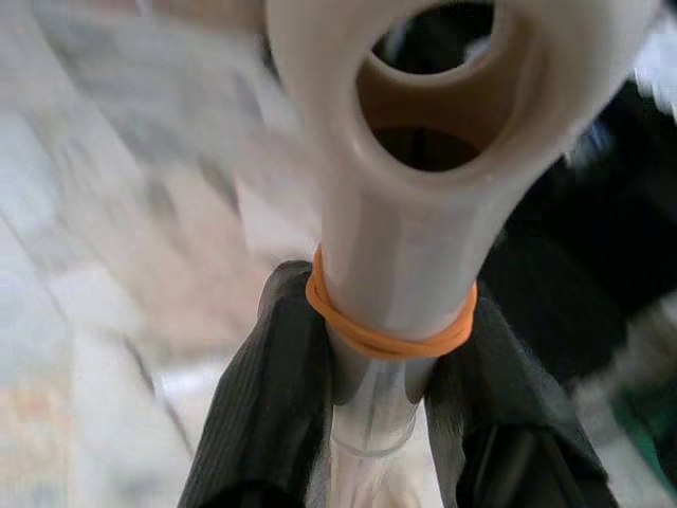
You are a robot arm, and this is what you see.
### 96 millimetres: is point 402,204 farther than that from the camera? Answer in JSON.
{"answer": false}

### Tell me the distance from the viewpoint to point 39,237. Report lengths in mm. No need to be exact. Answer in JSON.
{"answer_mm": 868}

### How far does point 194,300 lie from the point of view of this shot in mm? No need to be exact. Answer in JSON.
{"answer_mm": 918}

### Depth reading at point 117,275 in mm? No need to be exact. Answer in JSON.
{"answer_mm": 885}

